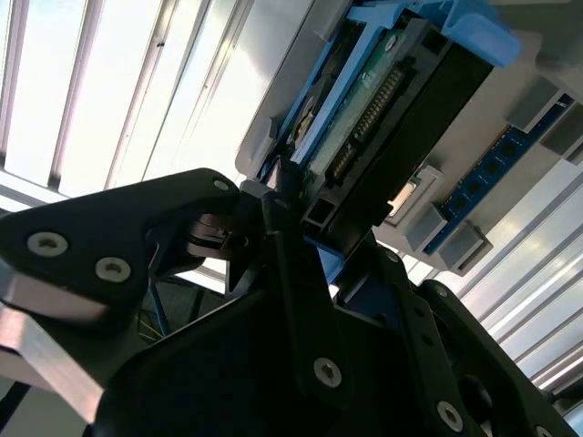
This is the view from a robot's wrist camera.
Input: the camera and the surface at (42, 340) less than 200 millimetres apart? Reply YES or NO.
Output: YES
Input: the camera and the surface at (504, 33) less than 200 millimetres apart? Reply YES or NO.
Output: YES
Input: the camera and the surface at (118, 231) less than 35 millimetres apart? Reply YES or NO.
Output: NO
Input: the camera and the surface at (248, 393) less than 200 millimetres apart? Reply YES or NO.
Output: YES
Input: the camera and the surface at (198, 252) less than 200 millimetres apart? Reply YES or NO.
Output: YES
Input: the camera and the surface at (312, 189) less than 80 millimetres apart? Reply YES or NO.
Output: NO
